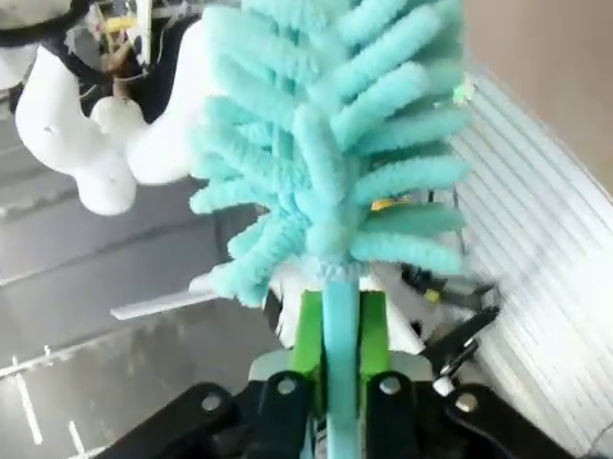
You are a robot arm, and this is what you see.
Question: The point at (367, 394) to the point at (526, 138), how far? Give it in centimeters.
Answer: 63.0 centimeters or so.

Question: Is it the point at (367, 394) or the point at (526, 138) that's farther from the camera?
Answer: The point at (526, 138) lies farther out.

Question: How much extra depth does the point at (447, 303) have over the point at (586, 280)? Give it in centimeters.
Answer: Around 24.2 centimeters deeper.

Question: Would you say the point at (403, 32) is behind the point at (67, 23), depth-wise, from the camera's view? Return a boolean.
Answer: False

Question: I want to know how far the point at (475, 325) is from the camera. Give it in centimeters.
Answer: Depth: 69.7 centimeters.

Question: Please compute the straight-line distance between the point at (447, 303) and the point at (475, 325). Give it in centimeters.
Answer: The distance is about 14.3 centimeters.

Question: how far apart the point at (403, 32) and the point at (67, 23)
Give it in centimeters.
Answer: That's roughly 44.0 centimeters.

